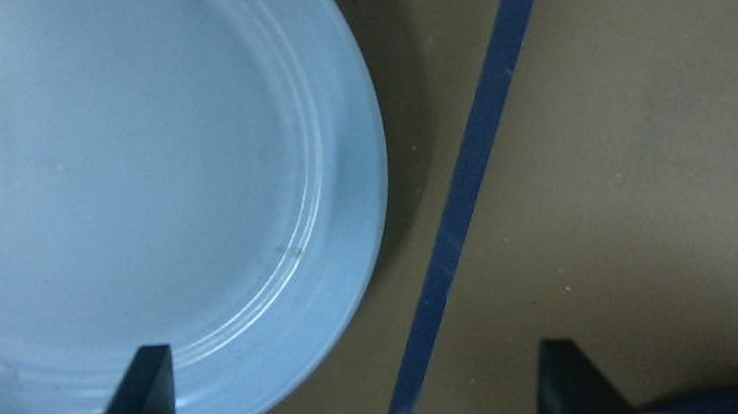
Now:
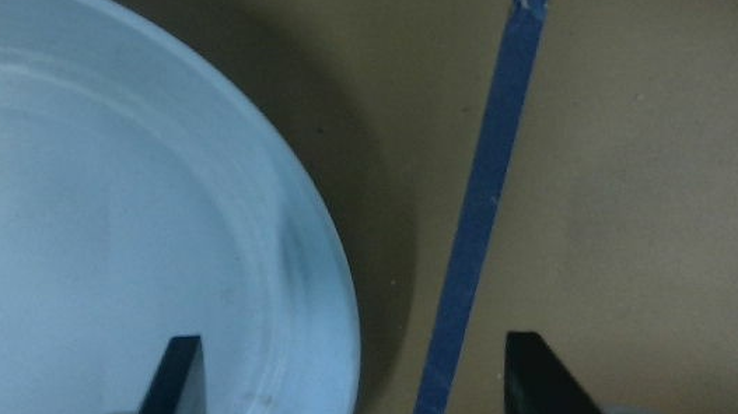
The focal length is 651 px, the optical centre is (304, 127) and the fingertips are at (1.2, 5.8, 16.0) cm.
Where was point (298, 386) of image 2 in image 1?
[327, 237]
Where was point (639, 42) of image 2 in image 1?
out of view
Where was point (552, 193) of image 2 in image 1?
[560, 67]
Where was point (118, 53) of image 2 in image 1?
out of view
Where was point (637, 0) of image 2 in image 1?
out of view
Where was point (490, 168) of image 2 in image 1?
[507, 42]
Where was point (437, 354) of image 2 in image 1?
[451, 218]
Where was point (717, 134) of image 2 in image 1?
[713, 15]
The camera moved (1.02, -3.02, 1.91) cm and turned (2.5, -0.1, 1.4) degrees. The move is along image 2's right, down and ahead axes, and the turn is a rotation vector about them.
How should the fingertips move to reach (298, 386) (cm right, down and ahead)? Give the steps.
Match in image 1: (327, 237)
Lens distortion: small
With the camera's turn undone = (327, 237) rotated by (-2.5, 0.1, -1.4) degrees = (331, 266)
Disparity in y = 266 - 386 = -120 px
Pixels from centre = 266 - 127 = 139 px
Depth = (focal length * move down - pixels from centre * move ahead) / disparity = (651 * (-3.02) - 139 * 1.91) / (-120) = (-1966.02 - 265.49) / (-120) = -2231.51 / (-120) = 18.6 cm
Right of the camera = (x - centre x) * depth / focal length = (298 - 304) * 18.6 / 651 = -0.2 cm
Down from the camera = (y - centre y) * depth / focal length = (386 - 127) * 18.6 / 651 = 7.4 cm
Offset = (right, down, depth) - fingertips = (-0.2, 7.4, 18.6) - (1.2, 5.8, 16.0) = (-1.4, 1.6, 2.6) cm
Between the fingers? no
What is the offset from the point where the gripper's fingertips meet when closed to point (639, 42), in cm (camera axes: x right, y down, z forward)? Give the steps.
Match in image 1: out of view, so can't triangulate
Depth by eye ≈ 16.9 cm
Right of the camera = (x - centre x) * depth / focal length = (639 - 304) * 16.9 / 651 = 8.7 cm
Down from the camera = (y - centre y) * depth / focal length = (42 - 127) * 16.9 / 651 = -2.2 cm
Offset = (right, down, depth) - fingertips = (8.7, -2.2, 16.9) - (1.2, 5.8, 16.0) = (7.5, -8.0, 0.9) cm
Between the fingers? no
